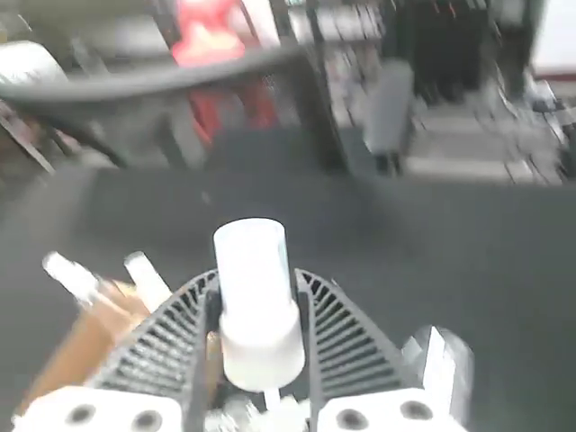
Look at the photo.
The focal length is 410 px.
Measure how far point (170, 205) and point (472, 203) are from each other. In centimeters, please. Close to 39.9 cm.
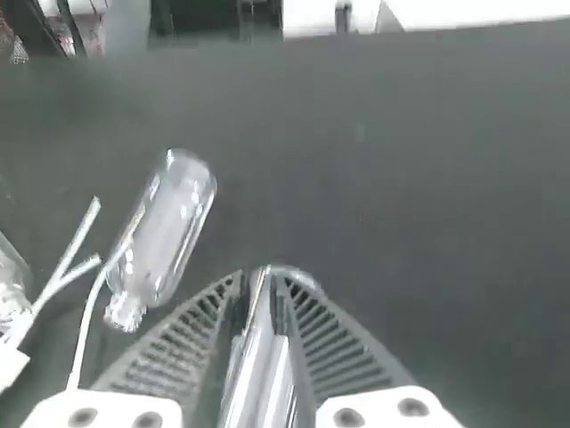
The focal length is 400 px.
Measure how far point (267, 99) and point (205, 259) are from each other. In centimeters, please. Close to 16.1 cm.
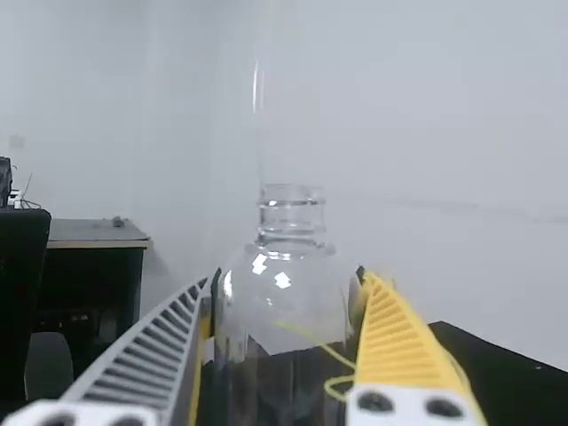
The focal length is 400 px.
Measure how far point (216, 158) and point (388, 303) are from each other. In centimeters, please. Close to 112.2 cm.
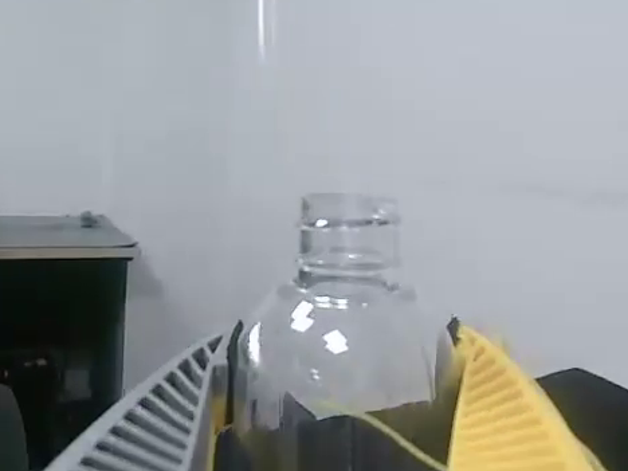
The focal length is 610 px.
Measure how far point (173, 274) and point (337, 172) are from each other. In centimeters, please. Close to 52.5 cm.
